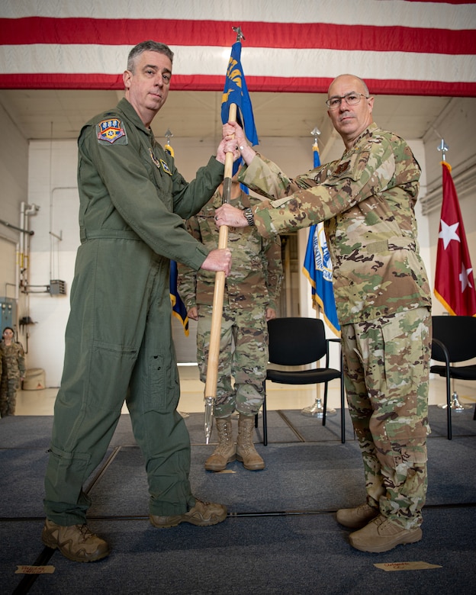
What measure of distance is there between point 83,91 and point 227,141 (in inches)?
217

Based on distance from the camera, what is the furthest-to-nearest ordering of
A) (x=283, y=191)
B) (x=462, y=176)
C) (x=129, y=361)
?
(x=462, y=176) > (x=283, y=191) > (x=129, y=361)

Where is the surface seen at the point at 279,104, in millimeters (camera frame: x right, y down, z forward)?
(654, -3042, 6781)

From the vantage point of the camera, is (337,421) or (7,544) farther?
(337,421)

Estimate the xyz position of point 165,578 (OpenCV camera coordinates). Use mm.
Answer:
(-219, 847, 1299)

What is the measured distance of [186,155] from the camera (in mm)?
7688

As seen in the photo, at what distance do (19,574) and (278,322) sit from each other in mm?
2599

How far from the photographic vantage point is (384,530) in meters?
1.48

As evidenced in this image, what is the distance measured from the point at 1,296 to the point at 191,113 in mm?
4161

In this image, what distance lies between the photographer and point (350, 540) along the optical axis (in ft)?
4.90

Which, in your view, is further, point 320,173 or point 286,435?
point 286,435

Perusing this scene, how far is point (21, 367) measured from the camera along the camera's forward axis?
17.6 ft

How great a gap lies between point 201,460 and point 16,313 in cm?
582

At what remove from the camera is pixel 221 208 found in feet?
5.34

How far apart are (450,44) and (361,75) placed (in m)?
0.72

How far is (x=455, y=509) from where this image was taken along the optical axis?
1802 millimetres

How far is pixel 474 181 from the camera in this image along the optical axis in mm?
6117

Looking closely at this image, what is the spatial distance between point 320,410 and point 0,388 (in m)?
3.62

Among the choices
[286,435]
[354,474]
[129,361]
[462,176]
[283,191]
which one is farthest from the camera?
[462,176]

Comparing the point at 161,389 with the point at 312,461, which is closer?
the point at 161,389

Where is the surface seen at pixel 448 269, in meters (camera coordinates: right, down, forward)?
(2.22, -0.29, 4.53)

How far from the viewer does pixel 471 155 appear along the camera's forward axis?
245 inches

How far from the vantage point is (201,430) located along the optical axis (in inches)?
133
